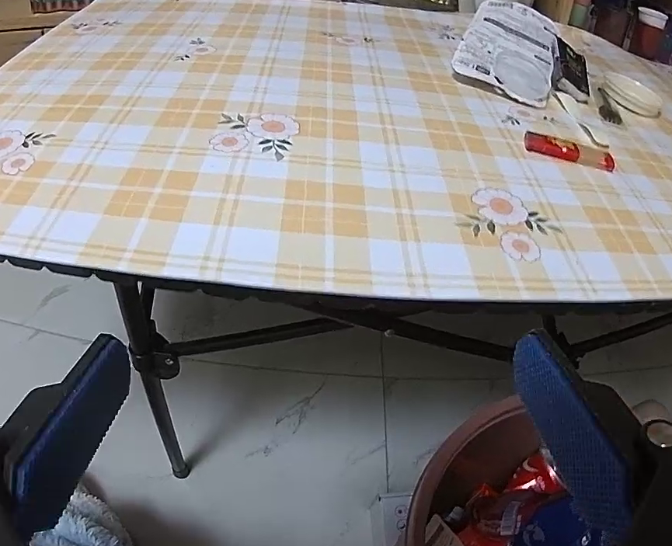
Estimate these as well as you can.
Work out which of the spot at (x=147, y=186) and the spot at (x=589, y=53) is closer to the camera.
It's the spot at (x=147, y=186).

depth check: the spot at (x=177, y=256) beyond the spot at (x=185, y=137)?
No.

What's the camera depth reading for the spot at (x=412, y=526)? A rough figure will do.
Close to 31 cm.

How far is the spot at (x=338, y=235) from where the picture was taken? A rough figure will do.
About 27 cm.

